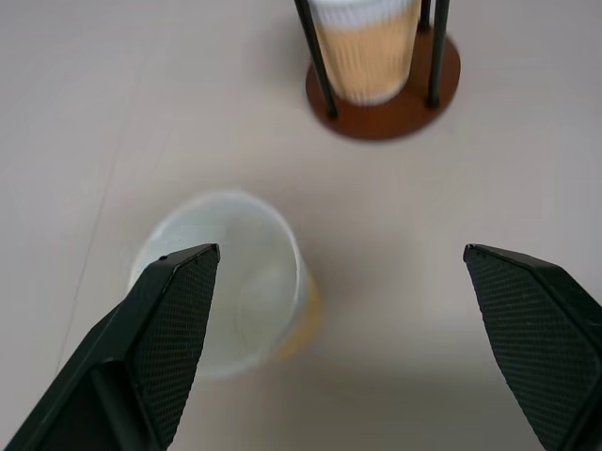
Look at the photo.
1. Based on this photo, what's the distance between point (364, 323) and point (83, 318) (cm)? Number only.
20.3
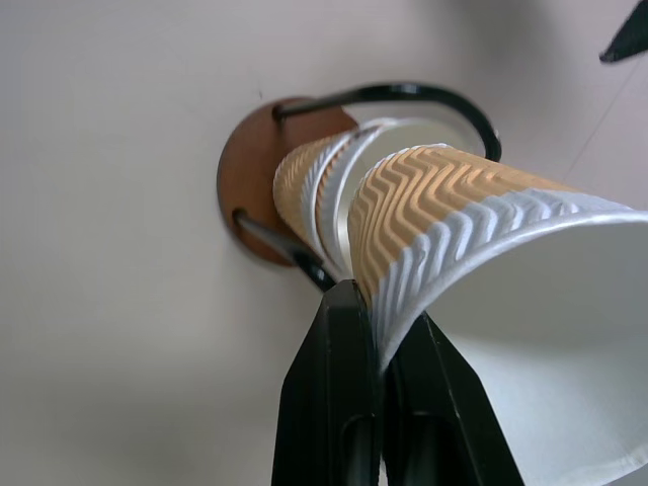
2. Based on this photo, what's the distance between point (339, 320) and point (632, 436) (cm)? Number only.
7.8
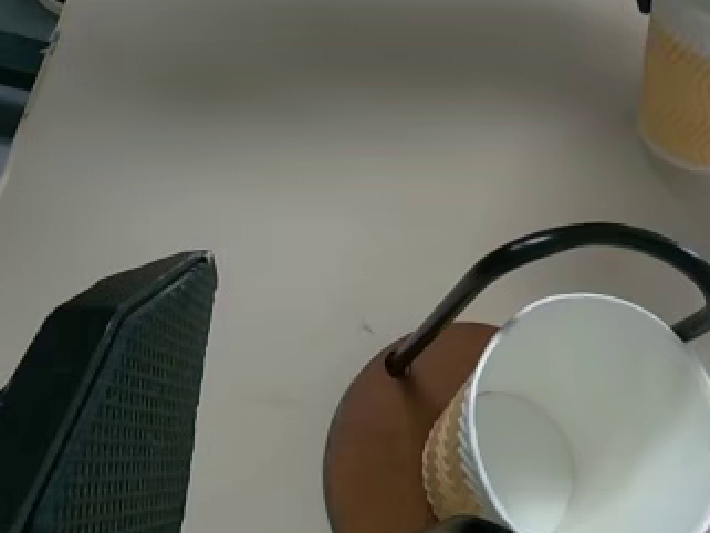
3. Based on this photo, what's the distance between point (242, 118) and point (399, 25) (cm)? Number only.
8.8
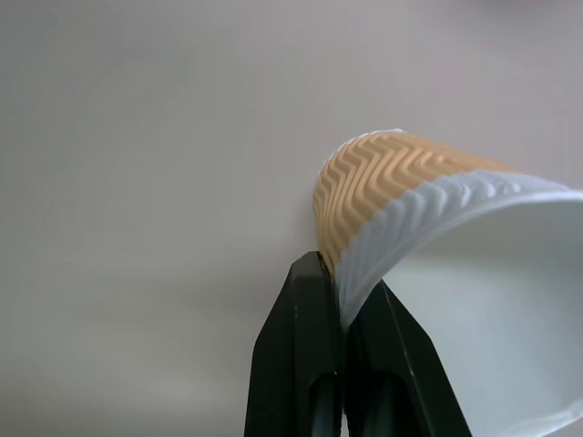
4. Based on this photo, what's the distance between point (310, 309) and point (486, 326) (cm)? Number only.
7.7
